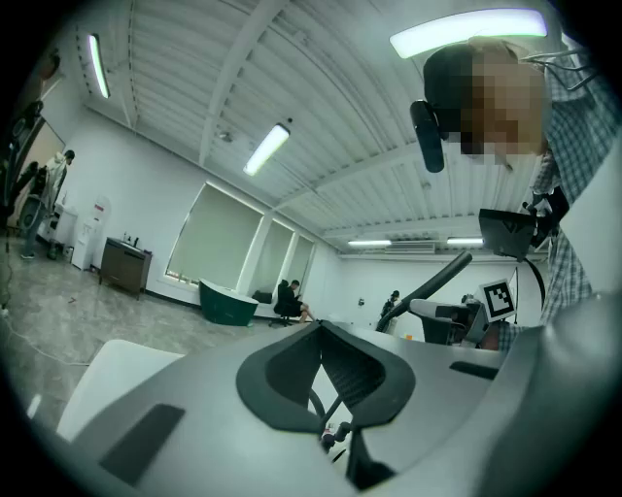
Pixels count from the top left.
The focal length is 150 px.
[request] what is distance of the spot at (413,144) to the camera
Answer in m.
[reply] about 1.358 m
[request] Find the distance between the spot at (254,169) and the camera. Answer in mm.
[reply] about 2073 mm
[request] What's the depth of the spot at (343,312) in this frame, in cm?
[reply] about 472.6 cm
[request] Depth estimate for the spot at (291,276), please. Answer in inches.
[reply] about 164.1 in
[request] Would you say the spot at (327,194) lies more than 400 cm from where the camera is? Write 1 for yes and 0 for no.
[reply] 0
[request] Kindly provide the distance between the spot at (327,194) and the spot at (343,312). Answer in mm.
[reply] about 3842 mm
